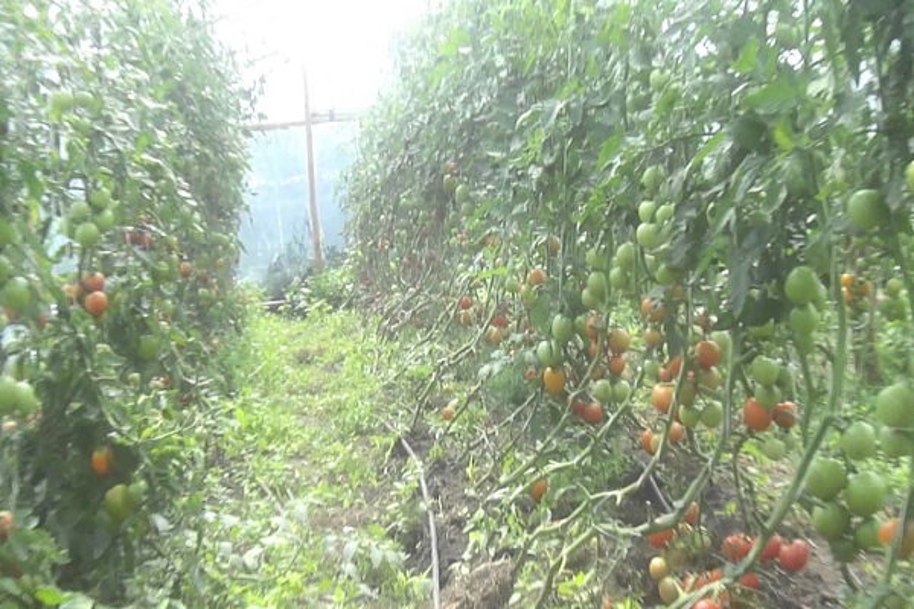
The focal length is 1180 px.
What's the camera depth reading for the leaf at <745, 265>, in feet? Digits only. Answer: 5.6
